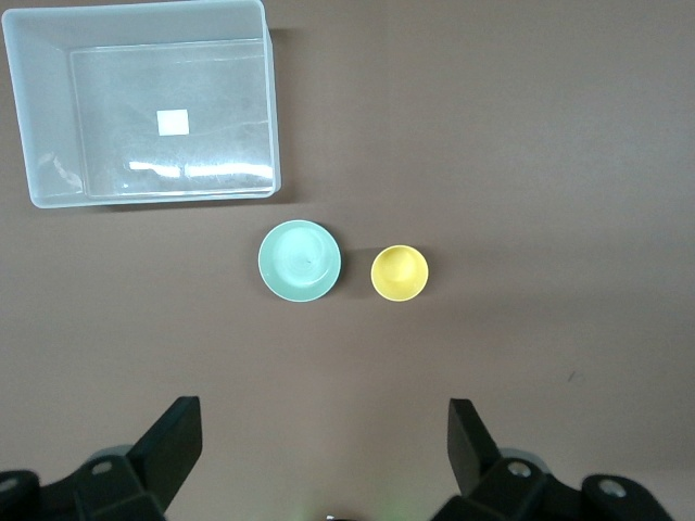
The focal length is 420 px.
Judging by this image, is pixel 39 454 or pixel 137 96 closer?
pixel 137 96

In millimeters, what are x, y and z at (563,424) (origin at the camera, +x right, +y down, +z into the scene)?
(350, 264, 690)

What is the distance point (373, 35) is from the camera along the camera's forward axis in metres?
0.602

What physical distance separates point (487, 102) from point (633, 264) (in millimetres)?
340

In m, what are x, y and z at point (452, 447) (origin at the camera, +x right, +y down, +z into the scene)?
(0.035, 0.063, 0.144)

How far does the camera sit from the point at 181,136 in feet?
2.044

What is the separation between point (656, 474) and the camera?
2.307 ft

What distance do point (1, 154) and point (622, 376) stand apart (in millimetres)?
1028

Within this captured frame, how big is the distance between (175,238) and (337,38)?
0.382 m

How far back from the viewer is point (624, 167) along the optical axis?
628 millimetres

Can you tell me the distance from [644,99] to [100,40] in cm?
78.9

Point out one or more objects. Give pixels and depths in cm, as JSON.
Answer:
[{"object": "yellow cup", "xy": [401, 272], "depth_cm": 63.2}, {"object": "mint-green bowl", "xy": [301, 262], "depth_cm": 65.0}]

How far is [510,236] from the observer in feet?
2.113

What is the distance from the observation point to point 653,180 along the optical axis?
63.1 cm

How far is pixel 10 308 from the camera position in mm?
663

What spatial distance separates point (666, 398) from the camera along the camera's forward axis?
2.240ft

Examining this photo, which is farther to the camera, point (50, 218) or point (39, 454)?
point (39, 454)

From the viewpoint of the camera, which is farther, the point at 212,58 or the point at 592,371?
the point at 592,371
